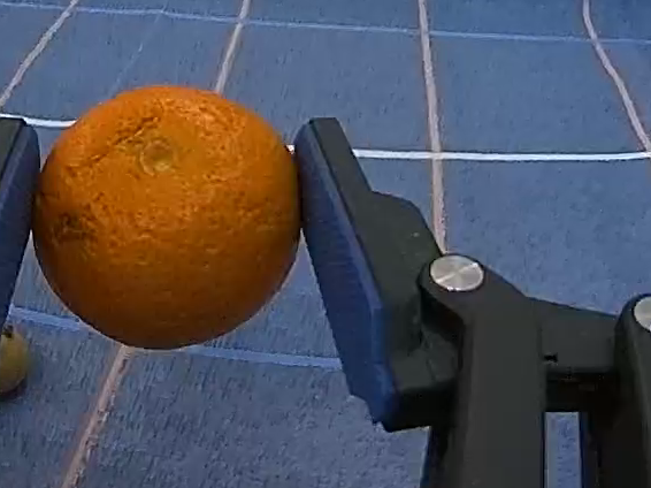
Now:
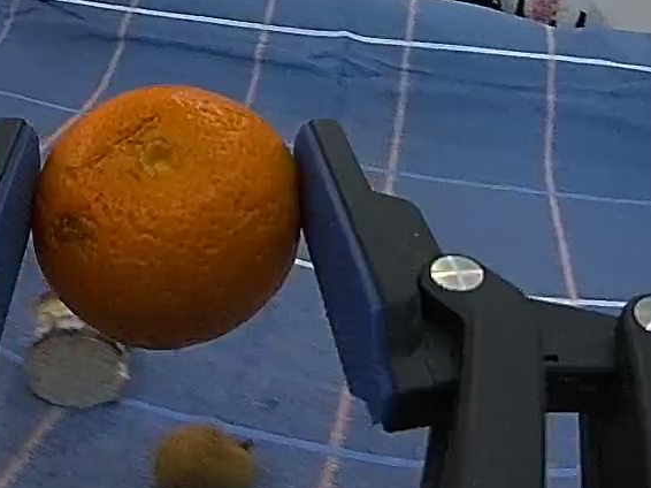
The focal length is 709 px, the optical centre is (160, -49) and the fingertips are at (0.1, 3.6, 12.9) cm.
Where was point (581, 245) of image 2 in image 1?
[458, 90]
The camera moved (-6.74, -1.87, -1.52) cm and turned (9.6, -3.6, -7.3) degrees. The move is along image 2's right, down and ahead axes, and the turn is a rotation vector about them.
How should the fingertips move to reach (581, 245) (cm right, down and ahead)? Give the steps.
Same point in image 1: (458, 90)
Lens distortion: too large to triangulate
Depth ~ 26.8 cm
Right of the camera ~ 19.7 cm
Down from the camera ~ 13.8 cm
From the fingertips = (right, down, depth) - fingertips = (19.7, 13.8, 26.8) - (0.1, 3.6, 12.9) = (19.6, 10.2, 13.9) cm
Between the fingers? no
